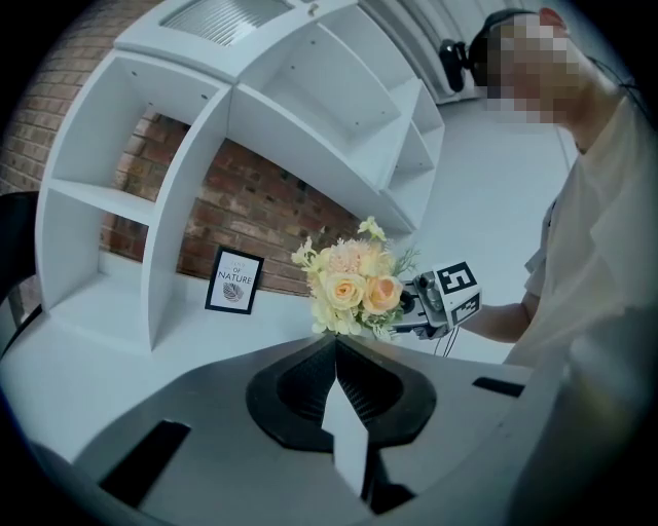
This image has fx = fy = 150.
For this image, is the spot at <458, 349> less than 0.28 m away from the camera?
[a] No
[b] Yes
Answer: [a]
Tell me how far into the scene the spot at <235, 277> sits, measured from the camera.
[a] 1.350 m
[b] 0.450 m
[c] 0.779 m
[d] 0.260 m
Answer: [b]
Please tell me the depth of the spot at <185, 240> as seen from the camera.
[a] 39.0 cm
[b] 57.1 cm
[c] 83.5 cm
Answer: [a]
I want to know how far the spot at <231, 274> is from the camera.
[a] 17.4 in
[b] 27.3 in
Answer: [a]
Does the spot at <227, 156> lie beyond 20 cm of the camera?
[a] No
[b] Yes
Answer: [b]
